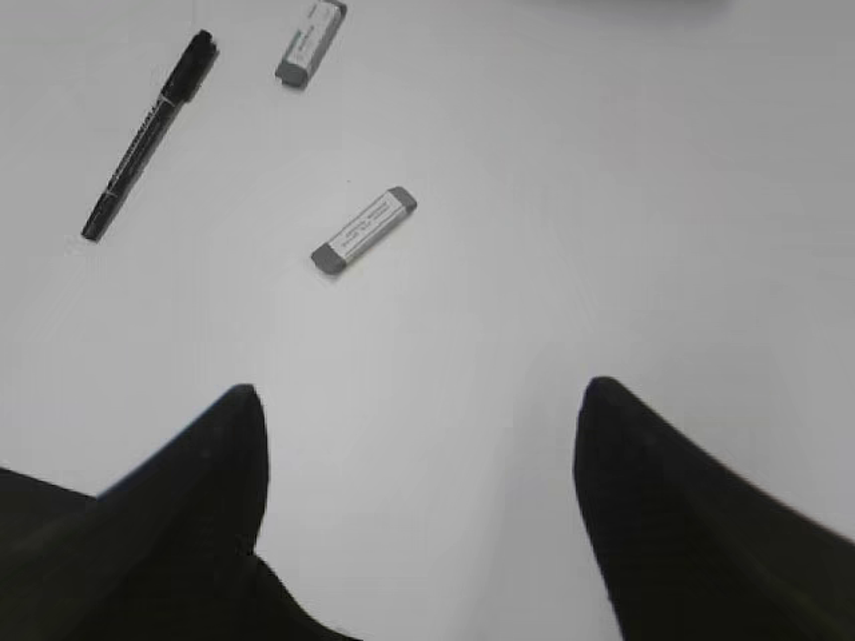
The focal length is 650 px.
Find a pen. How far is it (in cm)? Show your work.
Location: (147, 132)
Edges: (89, 239), (211, 36)
Apparent span = sqrt((211 - 89)^2 + (239 - 36)^2) = 237 px
Real span ≈ 13.7 cm
Depth = focal length * real span / apparent span = 650 * 13.7 / 237 = 37.6 cm
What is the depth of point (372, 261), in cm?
35.5
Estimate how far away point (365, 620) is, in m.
0.315
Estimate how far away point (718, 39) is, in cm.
38.4
